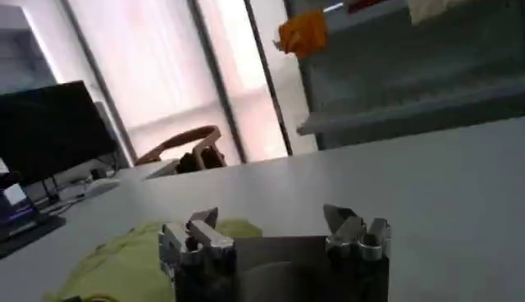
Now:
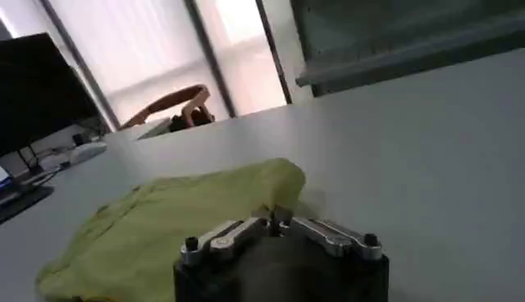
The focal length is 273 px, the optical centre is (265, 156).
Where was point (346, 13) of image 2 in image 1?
[347, 71]
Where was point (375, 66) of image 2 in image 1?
[369, 121]
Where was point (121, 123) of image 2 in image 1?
[138, 156]
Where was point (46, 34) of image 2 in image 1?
[82, 81]
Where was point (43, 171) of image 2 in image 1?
[60, 201]
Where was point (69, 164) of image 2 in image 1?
[83, 197]
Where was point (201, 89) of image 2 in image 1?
[213, 129]
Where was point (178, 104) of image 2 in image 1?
[192, 141]
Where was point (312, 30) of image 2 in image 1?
[317, 84]
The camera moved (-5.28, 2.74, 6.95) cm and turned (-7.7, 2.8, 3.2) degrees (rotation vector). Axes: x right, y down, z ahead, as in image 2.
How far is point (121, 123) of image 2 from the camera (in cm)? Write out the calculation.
In image 1: (138, 156)
Lens distortion: small
Without the rotation = (138, 156) rotated by (7.7, -2.8, -3.2) degrees = (120, 126)
Parallax in y = 126 − 123 = 3 px, too small to triangulate
Depth ≈ 242.7 cm
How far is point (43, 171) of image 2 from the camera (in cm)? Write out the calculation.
In image 1: (60, 201)
Lens distortion: small
Without the rotation = (60, 201) rotated by (7.7, -2.8, -3.2) degrees = (44, 177)
Parallax in y = 177 − 171 = 6 px, too small to triangulate
Depth ≈ 87.0 cm
